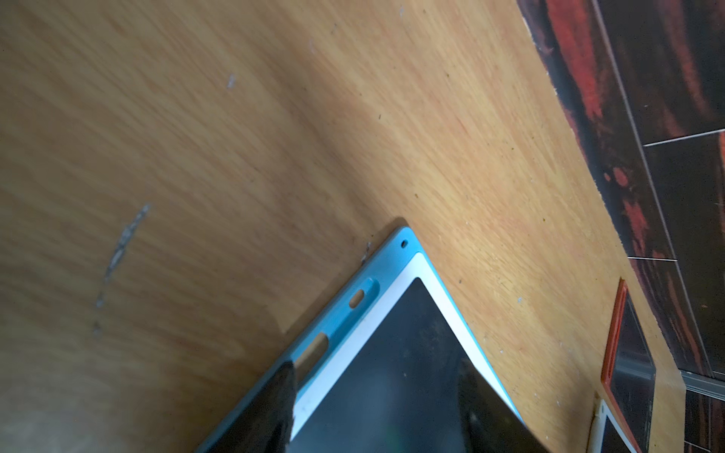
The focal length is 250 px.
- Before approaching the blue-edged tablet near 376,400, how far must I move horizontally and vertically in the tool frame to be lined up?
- It's 0.002 m right and 0.036 m down.
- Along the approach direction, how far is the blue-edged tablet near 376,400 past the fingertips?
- Around 0.012 m to go.
